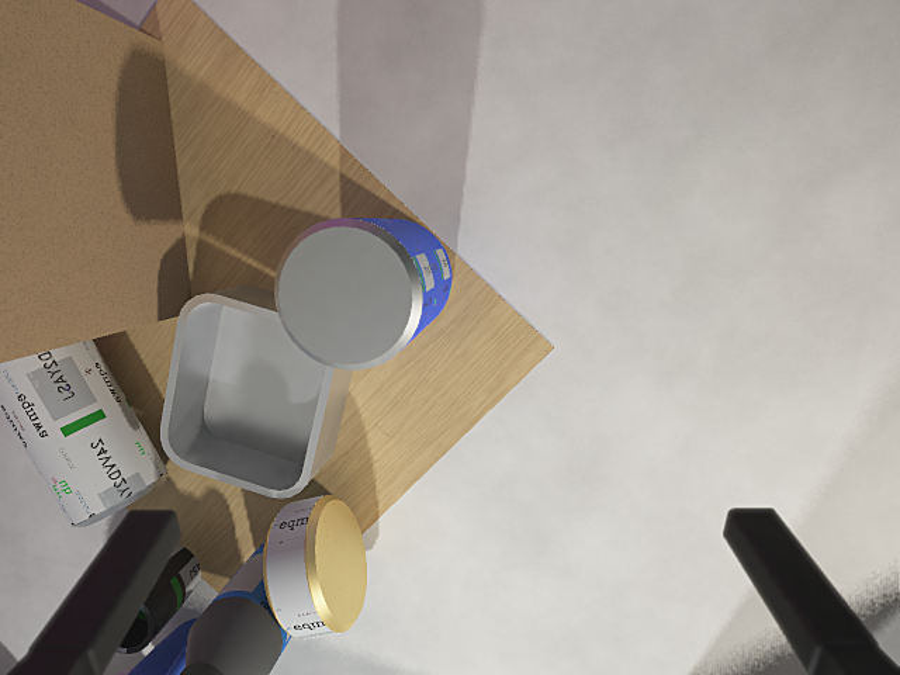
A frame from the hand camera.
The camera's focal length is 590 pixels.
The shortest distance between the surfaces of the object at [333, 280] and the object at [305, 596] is 11 cm.
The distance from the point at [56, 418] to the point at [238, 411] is 11 cm.
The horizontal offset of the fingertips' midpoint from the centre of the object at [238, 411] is 17 cm.
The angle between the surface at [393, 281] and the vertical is 90°.
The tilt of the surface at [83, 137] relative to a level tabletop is 90°.
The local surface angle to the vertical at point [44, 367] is 46°.
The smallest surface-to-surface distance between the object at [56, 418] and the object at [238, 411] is 3 cm.
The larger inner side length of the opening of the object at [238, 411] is 11 cm.
